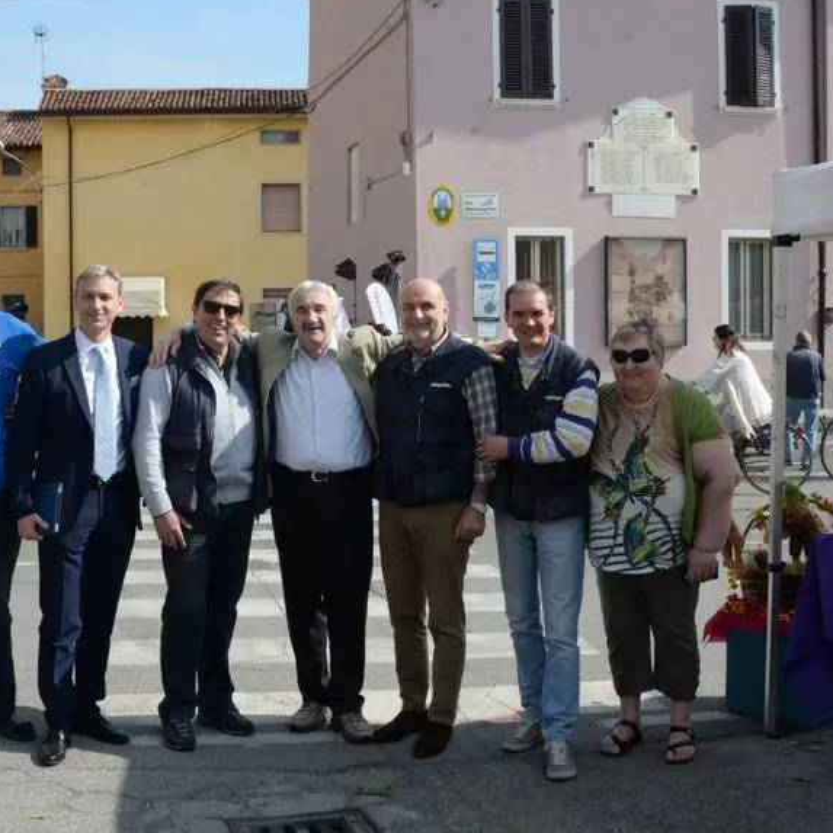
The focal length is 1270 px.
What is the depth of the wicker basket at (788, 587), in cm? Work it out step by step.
Opposite edges: (739, 588), (799, 591)
Physical size ~ 26.0 cm
Size in pixels = sqrt((799 - 739)**2 + (591 - 588)**2) = 60 px
Depth = focal length * physical size / size in pixels = 1270 * 26.0 / 60 = 550.3 cm
